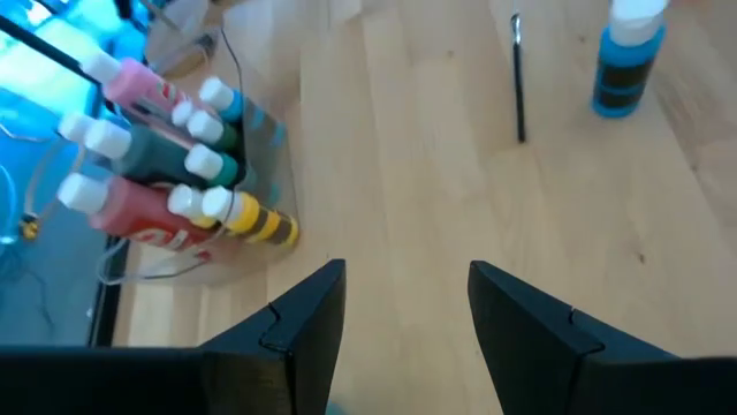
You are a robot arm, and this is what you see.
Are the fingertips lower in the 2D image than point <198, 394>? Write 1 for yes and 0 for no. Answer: 0.
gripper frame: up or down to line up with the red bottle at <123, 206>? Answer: You'd move down.
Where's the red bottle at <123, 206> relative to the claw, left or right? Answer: Going by the photo, left.
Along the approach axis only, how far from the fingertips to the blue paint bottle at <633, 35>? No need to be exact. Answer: That'd be 15 cm.
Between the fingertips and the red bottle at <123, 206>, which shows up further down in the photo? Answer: The fingertips are further down in the photo.
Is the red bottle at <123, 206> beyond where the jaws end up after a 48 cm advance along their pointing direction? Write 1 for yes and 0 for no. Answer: 0
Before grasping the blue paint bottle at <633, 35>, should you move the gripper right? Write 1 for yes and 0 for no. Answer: 1
